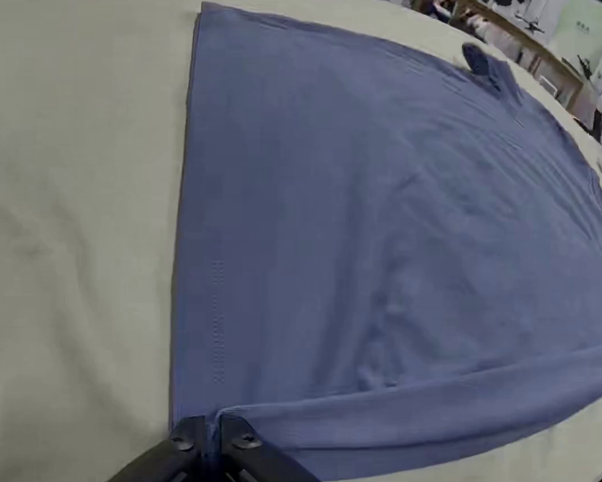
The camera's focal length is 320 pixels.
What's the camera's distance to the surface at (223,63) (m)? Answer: 0.255 meters.
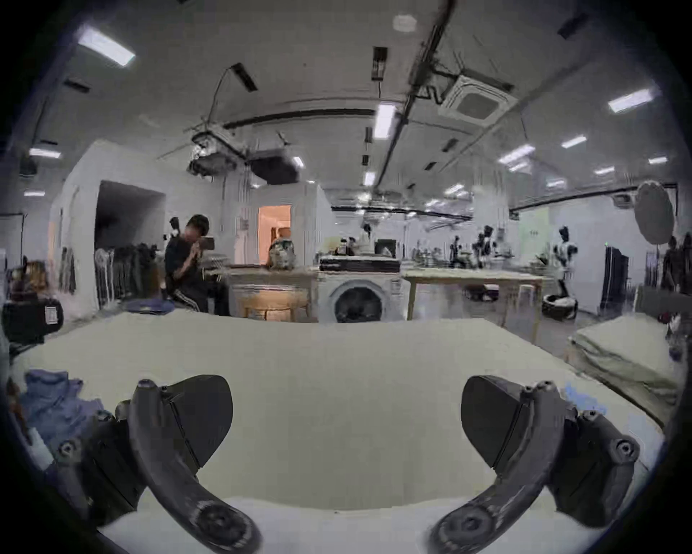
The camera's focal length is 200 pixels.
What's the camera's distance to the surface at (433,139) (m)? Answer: 5.794 meters.
